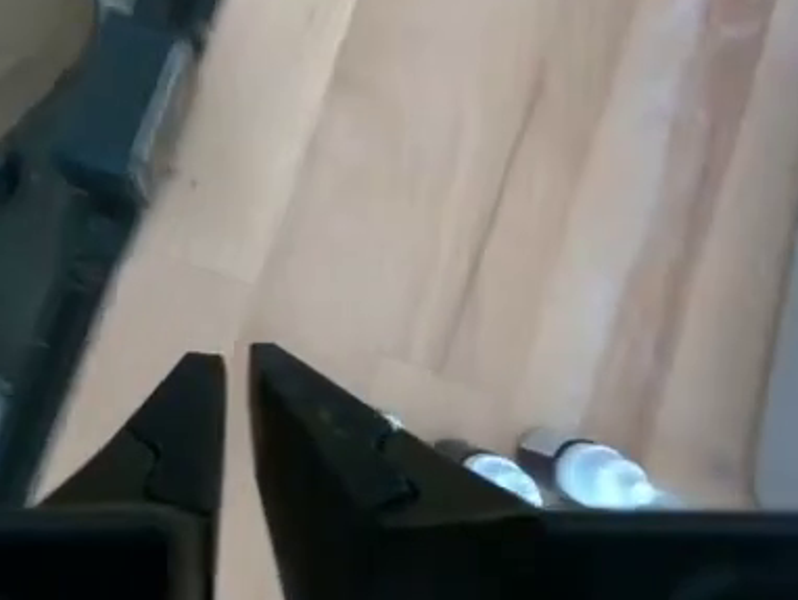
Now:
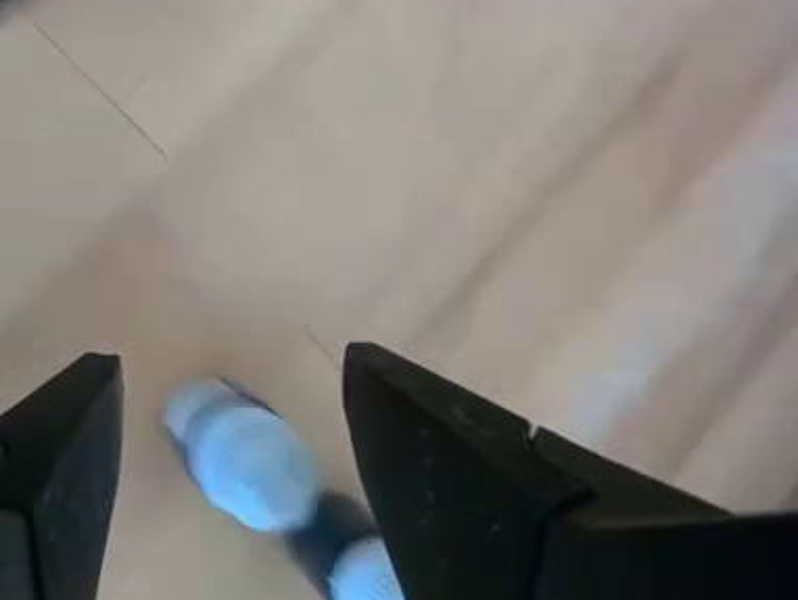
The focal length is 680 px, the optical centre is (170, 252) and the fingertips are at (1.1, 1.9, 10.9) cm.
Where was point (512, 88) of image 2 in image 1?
[441, 146]
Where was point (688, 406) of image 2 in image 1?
[659, 293]
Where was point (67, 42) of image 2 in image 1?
[170, 252]
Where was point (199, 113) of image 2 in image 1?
[260, 252]
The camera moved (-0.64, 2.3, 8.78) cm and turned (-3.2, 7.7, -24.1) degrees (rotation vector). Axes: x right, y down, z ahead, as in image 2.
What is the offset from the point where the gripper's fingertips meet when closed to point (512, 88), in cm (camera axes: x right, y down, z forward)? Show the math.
In image 1: (441, 146)
Lens distortion: small
Corrected for the turn = (441, 146) rotated by (3.2, -7.7, 24.1) degrees = (370, 211)
Shift in x = 370 - 512 = -142 px
Pixels from centre = 370 - 170 = 200 px
Depth = (focal length * move right - pixels from centre * move ahead) / shift = (680 * (-0.64) - 200 * 8.78) / (-142) = (-435.2 - 1756) / (-142) = -2191.2 / (-142) = 15.4 cm
Right of the camera = (x - centre x) * depth / focal length = (512 - 170) * 15.4 / 680 = 7.7 cm
Down from the camera = (y - centre y) * depth / focal length = (88 - 252) * 15.4 / 680 = -3.7 cm
From the fingertips = (right, down, depth) - fingertips = (7.7, -3.7, 15.4) - (1.1, 1.9, 10.9) = (6.6, -5.6, 4.5) cm
Would the fingertips close on that exact spot? no
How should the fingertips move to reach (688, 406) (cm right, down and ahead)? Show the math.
In image 1: (659, 293)
Lens distortion: small
Corrected for the turn = (659, 293) rotated by (3.2, -7.7, 24.1) degrees = (485, 416)
Shift in x = 485 - 688 = -203 px
Pixels from centre = 485 - 170 = 315 px
Depth = (focal length * move right - pixels from centre * move ahead) / shift = (680 * (-0.64) - 315 * 8.78) / (-203) = (-435.2 - 2765.7) / (-203) = -3200.9 / (-203) = 15.8 cm
Right of the camera: about 12.2 cm
Down from the camera: about 3.6 cm
From the fingertips = (right, down, depth) - fingertips = (12.2, 3.6, 15.8) - (1.1, 1.9, 10.9) = (11.1, 1.7, 4.9) cm
Would the fingertips close on that exact spot? no
